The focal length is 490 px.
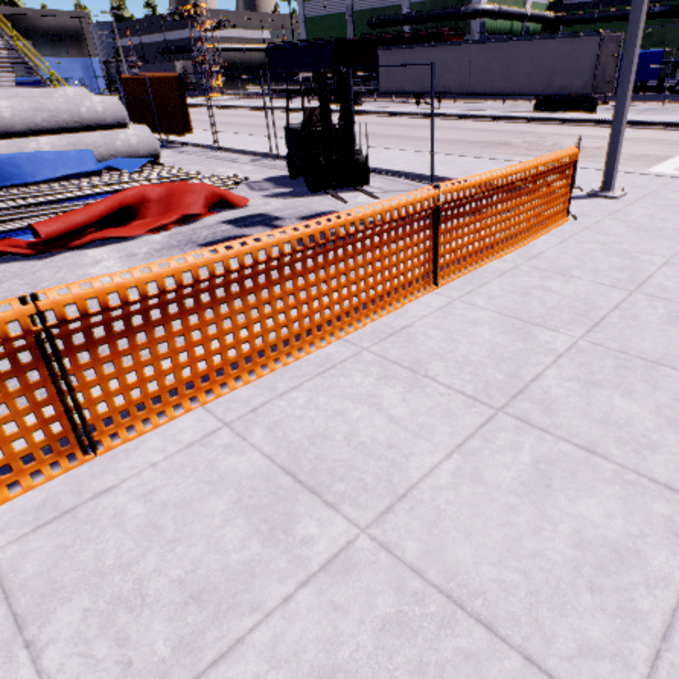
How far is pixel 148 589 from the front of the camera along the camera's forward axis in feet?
7.50

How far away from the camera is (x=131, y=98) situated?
1889 cm

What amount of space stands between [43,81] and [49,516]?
27.3 metres

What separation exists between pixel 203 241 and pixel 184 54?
85.0 metres

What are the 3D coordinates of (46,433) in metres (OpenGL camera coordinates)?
(-1.59, -0.51, -2.93)

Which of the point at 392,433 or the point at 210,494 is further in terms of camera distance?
the point at 392,433

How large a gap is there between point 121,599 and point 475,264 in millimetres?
4519

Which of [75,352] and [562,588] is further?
[75,352]

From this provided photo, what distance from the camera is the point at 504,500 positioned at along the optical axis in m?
2.47

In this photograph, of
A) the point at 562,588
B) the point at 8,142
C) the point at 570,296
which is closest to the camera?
the point at 562,588

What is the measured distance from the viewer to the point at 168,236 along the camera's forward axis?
7.72m

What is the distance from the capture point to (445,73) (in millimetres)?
28582

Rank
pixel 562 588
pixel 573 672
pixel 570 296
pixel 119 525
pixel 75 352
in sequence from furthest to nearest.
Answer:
pixel 570 296
pixel 75 352
pixel 119 525
pixel 562 588
pixel 573 672

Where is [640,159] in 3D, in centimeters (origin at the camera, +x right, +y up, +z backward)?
(824, 494, -1229)

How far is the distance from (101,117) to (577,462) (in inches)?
568

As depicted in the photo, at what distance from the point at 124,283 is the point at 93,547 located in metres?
1.35

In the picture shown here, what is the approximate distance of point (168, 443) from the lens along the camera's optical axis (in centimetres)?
315

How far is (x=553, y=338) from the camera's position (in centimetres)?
384

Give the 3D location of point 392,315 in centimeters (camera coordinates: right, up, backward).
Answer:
(50, 22, -445)

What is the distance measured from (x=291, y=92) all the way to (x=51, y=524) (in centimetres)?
4327

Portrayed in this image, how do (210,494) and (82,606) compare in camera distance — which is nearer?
(82,606)

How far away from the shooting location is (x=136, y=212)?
841cm

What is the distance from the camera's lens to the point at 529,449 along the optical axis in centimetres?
277
